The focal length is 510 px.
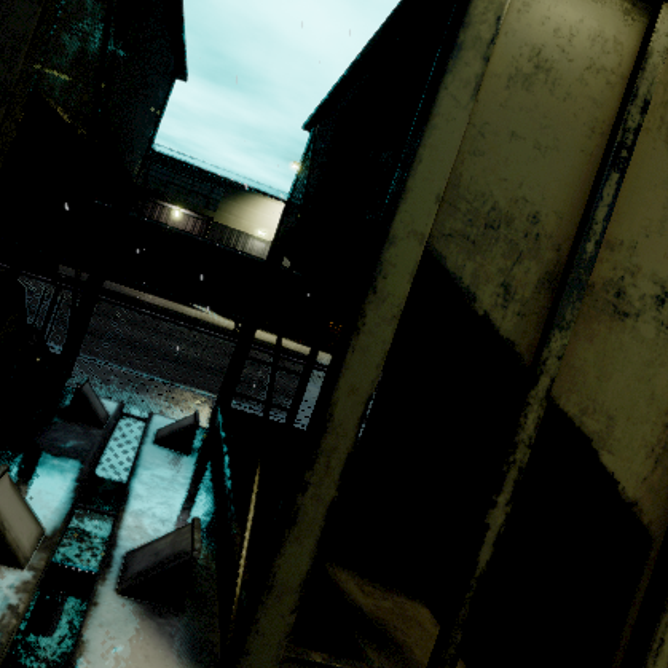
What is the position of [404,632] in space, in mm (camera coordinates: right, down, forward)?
(271, 1210, 2305)

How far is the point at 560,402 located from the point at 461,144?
1004 millimetres

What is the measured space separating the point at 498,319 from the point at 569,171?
0.59 meters

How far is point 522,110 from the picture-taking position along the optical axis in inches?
70.9

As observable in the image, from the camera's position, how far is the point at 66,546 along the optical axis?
4.72m

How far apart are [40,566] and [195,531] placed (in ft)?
2.08

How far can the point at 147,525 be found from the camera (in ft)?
8.88

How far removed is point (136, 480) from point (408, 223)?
7.79 feet

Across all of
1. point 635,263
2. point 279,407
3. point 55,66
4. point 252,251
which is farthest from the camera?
point 252,251

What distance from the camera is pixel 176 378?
41.5 ft

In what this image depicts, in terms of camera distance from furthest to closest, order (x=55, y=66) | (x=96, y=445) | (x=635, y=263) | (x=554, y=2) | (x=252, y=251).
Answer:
(x=252, y=251) > (x=96, y=445) > (x=635, y=263) > (x=554, y=2) > (x=55, y=66)

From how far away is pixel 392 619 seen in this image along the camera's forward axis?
236 cm

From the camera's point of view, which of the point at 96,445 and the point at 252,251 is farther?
the point at 252,251

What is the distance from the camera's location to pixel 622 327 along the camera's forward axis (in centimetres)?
203

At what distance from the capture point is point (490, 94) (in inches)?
69.3

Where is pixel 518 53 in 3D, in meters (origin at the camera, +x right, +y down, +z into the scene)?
(0.64, -0.99, 1.77)

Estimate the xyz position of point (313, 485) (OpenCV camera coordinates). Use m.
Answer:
(-0.08, 0.50, 1.79)

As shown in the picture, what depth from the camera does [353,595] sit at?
7.92 ft

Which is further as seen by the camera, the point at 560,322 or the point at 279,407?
the point at 279,407

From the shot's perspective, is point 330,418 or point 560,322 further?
point 560,322

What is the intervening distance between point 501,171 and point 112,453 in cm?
633

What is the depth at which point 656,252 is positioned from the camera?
6.63ft

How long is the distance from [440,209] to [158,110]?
3.09m
